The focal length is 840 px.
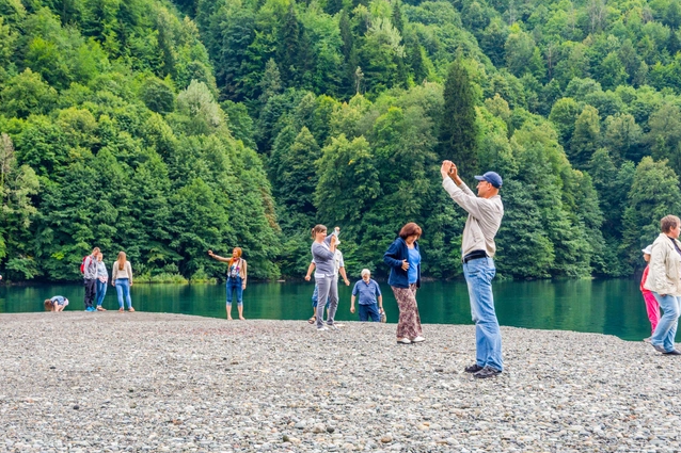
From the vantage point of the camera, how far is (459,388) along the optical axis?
11.4m

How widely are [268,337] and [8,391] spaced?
7780mm

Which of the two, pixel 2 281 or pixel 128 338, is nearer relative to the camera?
pixel 128 338

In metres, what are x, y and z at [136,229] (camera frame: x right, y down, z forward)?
(-19.17, 0.31, 79.01)

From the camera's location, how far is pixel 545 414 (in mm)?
9928

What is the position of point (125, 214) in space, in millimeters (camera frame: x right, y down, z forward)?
(-20217, -1099, 79221)

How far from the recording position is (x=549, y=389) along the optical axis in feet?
37.6

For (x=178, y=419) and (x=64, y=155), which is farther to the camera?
(x=64, y=155)

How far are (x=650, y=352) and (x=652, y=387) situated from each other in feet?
15.6

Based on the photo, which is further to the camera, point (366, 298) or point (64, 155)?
point (64, 155)

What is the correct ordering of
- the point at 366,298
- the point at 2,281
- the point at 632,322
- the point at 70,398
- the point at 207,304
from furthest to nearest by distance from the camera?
the point at 2,281 > the point at 207,304 > the point at 632,322 > the point at 366,298 > the point at 70,398

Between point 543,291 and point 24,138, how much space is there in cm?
4918

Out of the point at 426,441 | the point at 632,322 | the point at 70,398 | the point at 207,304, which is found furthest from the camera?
the point at 207,304

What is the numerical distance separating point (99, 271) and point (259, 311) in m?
11.3

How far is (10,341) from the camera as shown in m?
19.3

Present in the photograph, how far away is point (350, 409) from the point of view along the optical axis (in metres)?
10.3

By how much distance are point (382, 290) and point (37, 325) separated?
4292cm

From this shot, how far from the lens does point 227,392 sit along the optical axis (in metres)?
11.6

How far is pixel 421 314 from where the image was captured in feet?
130

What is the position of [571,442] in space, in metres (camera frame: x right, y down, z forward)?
(2.41, 2.26, 8.67)

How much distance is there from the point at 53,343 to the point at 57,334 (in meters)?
2.53

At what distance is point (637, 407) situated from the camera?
1033 cm

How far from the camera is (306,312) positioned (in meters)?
40.1
